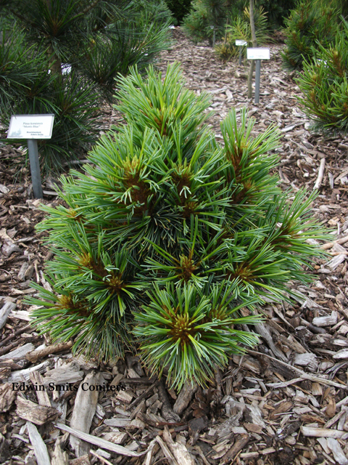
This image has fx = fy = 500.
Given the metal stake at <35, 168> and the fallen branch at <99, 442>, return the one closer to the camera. The fallen branch, by the look of it.
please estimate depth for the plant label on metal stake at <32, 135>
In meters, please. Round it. Approximately 1.12 m.
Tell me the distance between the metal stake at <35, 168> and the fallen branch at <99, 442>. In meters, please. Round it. Best guess: 0.69 m.
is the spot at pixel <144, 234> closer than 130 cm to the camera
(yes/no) yes
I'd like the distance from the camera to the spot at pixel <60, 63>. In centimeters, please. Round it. Approximately 128 cm.
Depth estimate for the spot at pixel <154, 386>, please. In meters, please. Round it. Roughly 0.76 m.
